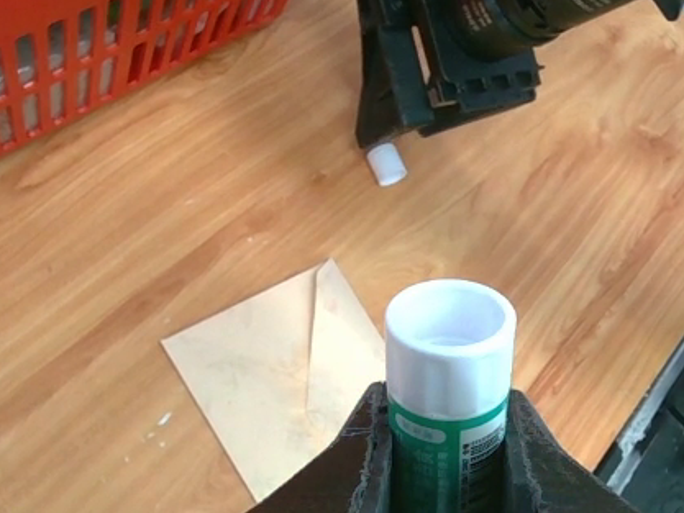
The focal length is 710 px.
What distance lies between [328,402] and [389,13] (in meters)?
0.21

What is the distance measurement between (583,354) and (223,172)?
0.26m

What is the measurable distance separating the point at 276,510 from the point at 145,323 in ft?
1.10

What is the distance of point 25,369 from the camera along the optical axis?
381 mm

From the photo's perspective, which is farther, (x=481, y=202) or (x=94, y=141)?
(x=481, y=202)

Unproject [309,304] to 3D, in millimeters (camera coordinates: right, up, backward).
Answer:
(-18, -29, -431)

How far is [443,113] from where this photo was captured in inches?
16.02

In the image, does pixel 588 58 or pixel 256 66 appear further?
pixel 588 58

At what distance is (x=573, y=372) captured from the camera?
461 mm

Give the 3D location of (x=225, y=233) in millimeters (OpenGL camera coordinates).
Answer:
(-66, 13, -437)

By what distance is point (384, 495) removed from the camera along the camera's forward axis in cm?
9.3

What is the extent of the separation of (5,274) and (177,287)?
84 millimetres

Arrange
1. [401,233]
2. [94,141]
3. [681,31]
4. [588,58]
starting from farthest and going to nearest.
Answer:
1. [681,31]
2. [588,58]
3. [401,233]
4. [94,141]

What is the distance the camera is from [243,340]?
41.3cm

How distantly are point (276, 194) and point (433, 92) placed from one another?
0.12 metres

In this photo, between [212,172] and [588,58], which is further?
[588,58]

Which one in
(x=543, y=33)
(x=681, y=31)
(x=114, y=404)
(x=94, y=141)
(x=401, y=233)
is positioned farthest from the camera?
(x=681, y=31)

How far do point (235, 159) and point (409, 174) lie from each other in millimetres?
114

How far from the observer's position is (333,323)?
1.409 feet

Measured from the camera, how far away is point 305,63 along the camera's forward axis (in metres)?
0.50

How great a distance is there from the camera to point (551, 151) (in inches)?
20.86

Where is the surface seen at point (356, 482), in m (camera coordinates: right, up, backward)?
(0.002, -0.030, -0.093)

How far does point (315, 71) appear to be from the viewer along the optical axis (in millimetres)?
500
